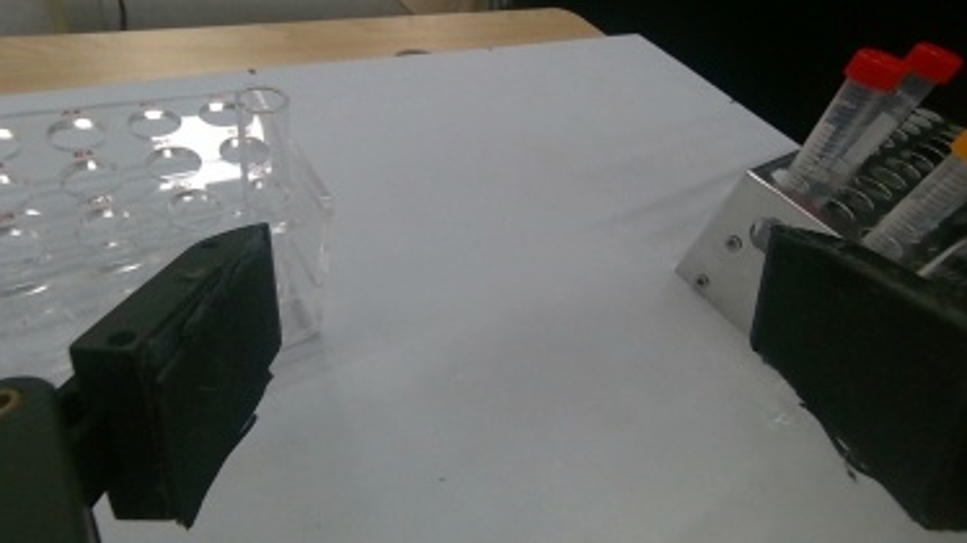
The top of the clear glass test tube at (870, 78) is 13.3 centimetres above the table.
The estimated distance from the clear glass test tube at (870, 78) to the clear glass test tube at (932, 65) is 4.9 centimetres.
